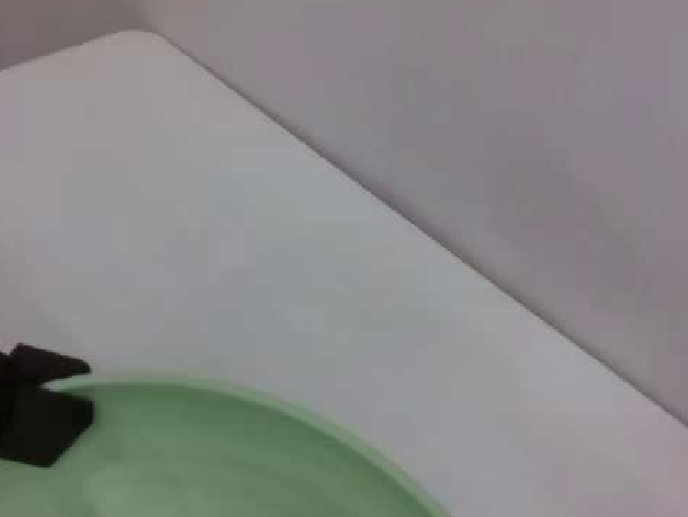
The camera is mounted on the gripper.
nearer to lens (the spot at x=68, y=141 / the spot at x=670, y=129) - the spot at x=670, y=129
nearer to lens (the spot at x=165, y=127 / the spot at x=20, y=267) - the spot at x=20, y=267
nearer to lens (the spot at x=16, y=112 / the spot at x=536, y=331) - the spot at x=536, y=331
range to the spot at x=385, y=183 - 53.9 cm
